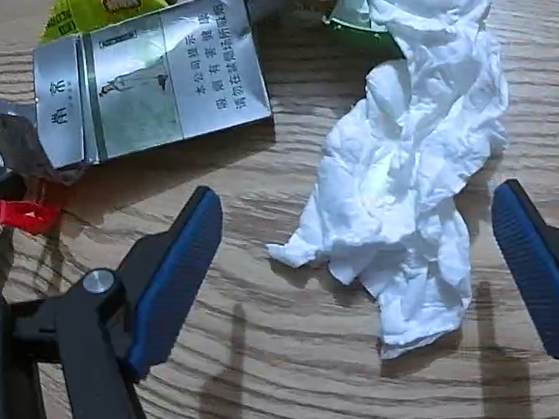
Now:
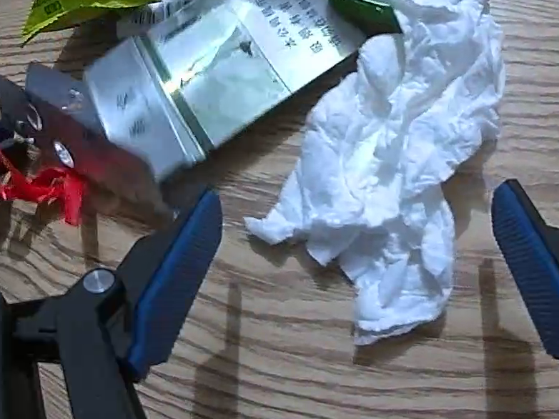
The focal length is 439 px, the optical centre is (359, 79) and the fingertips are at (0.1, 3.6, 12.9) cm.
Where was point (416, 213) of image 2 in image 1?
[432, 226]
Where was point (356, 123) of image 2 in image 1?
[369, 146]
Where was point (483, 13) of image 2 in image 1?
[480, 31]
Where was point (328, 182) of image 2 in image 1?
[345, 204]
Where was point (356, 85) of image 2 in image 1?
[366, 110]
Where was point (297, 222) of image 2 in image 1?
[317, 245]
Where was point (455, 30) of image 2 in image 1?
[455, 50]
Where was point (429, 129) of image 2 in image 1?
[439, 145]
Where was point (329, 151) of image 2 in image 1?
[345, 174]
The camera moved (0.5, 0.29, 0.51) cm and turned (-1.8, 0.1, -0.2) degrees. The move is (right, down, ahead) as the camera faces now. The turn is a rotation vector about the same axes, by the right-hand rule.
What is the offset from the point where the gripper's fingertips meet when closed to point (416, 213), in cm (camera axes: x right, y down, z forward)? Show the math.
Same point in image 1: (432, 226)
Lens distortion: small
With the camera's turn undone = (432, 226) rotated by (1.8, -0.1, 0.2) degrees = (430, 211)
Parallax in x = 430 − 416 = 14 px
Pixels from centre = 430 − 359 = 71 px
Depth = (focal length × move right − pixels from centre × move ahead) ÷ parallax = (439 × 0.5 − 71 × 0.51) ÷ 14 = (219.5 − 36.21) ÷ 14 = 183.29 ÷ 14 = 13.1 cm
Right of the camera = (x − centre x) × depth ÷ focal length = (416 − 359) × 13.1 ÷ 439 = 1.7 cm
Down from the camera = (y − centre y) × depth ÷ focal length = (213 − 79) × 13.1 ÷ 439 = 4.0 cm
From the fingertips = (right, down, depth) − fingertips = (1.7, 4.0, 13.1) − (0.1, 3.6, 12.9) = (1.6, 0.4, 0.2) cm
Between the fingers? yes
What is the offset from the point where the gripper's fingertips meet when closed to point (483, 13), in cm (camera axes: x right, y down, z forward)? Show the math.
Same point in image 1: (480, 31)
Lens distortion: small
With the camera's turn undone = (480, 31) rotated by (1.8, -0.1, 0.2) degrees = (480, 17)
Parallax in y = 17 − 13 = 4 px, too small to triangulate
Depth by eye ≈ 14.5 cm
Right of the camera ≈ 4.3 cm
Down from the camera ≈ -2.3 cm
From the fingertips = (right, down, depth) − fingertips = (4.3, -2.3, 14.5) − (0.1, 3.6, 12.9) = (4.2, -5.9, 1.6) cm
Between the fingers? no
